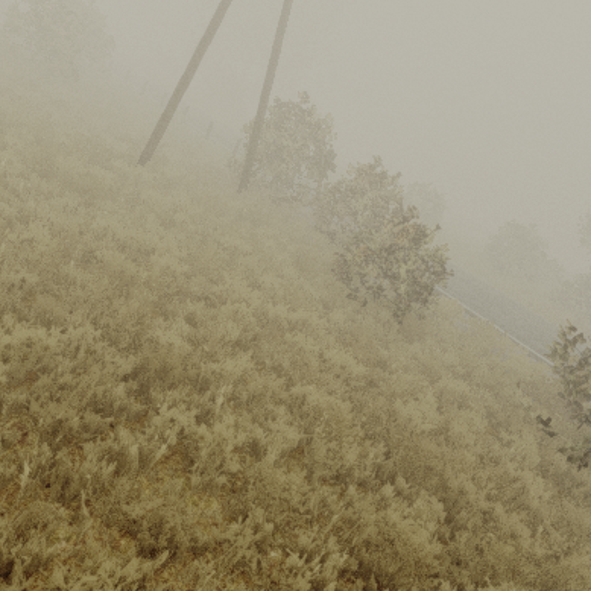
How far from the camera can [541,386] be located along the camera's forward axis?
416 inches

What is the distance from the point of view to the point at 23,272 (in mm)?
5750

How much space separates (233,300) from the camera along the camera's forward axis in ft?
23.9

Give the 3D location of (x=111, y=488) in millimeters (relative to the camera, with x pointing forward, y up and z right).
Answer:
(3953, -1494, -1438)

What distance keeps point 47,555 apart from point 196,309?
3972mm

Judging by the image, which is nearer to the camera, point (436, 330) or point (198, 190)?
point (436, 330)

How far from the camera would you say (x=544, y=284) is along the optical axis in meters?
30.8

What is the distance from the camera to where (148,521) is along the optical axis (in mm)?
3944

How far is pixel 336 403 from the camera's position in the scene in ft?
18.2

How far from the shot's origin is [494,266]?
28.1 m

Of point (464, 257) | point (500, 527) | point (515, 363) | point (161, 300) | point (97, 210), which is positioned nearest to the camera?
point (500, 527)

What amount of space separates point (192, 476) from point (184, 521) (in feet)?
1.95

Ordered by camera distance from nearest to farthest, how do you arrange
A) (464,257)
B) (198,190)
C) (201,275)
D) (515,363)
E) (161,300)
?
(161,300), (201,275), (515,363), (198,190), (464,257)

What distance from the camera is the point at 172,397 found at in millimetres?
5065

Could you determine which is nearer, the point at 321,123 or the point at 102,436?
the point at 102,436

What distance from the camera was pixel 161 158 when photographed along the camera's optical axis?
45.8 feet

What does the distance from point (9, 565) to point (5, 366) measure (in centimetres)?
172

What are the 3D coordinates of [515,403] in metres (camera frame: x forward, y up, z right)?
(9.80, -2.10, 4.38)

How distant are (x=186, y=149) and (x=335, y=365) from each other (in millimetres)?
12344

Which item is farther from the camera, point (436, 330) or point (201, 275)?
point (436, 330)

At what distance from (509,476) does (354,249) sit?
5584 mm
